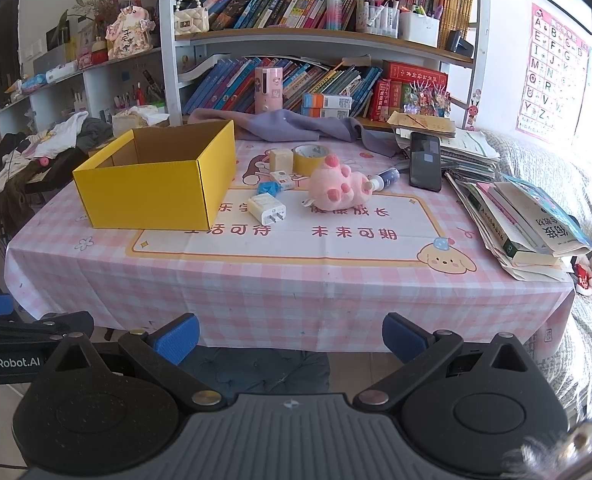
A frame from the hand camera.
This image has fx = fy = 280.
range to the box located at (x=155, y=181) = 37.1cm
proximity winner the spot at pixel (x=524, y=194) vs the spot at pixel (x=337, y=12) = the spot at pixel (x=524, y=194)
the bottle located at (x=385, y=178) depth from viewpoint = 54.3cm
